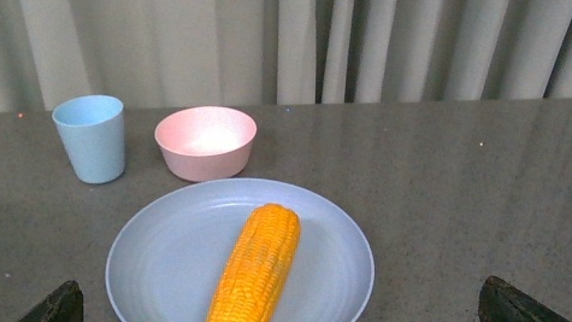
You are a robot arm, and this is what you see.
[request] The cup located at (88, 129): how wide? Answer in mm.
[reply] Probably around 65 millimetres.
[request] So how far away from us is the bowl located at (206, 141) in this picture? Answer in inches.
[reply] It's about 23.6 inches away.
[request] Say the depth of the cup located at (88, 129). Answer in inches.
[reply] 19.6 inches or so.
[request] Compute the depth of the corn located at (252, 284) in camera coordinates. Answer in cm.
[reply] 35.2 centimetres or so.
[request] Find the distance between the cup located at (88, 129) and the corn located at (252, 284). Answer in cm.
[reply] Close to 25.6 centimetres.
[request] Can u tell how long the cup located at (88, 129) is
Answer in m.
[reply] 0.100 metres or so.
